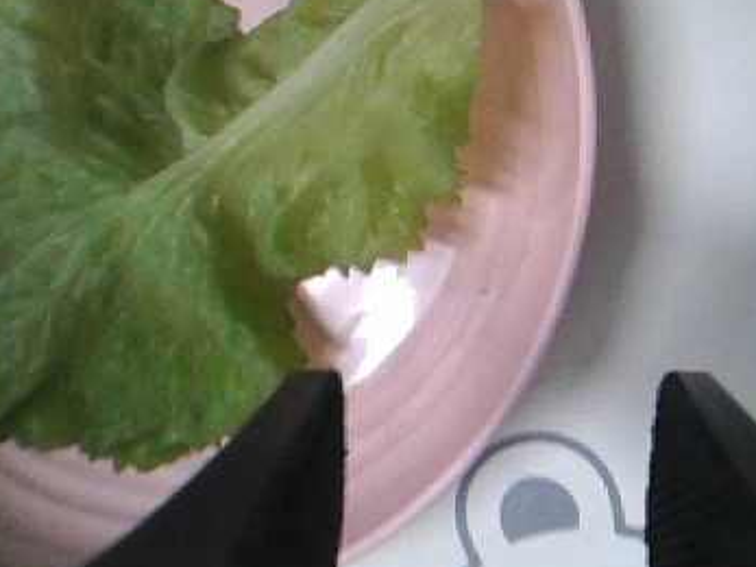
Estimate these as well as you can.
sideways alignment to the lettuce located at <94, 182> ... Left by 0.083m.
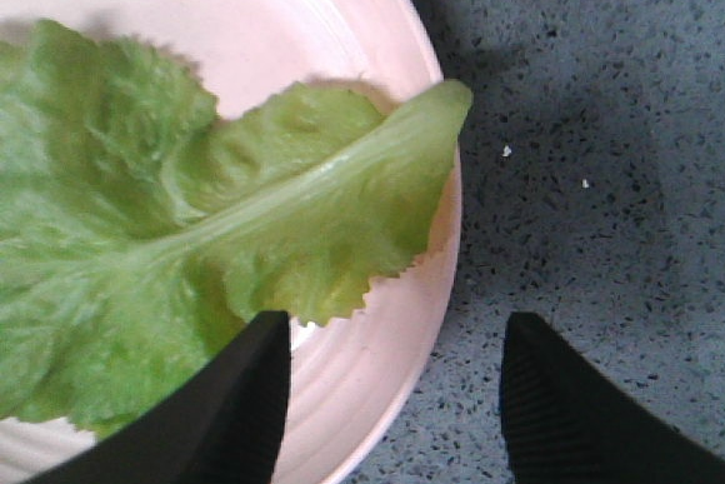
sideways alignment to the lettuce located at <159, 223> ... Left by 0.061m.
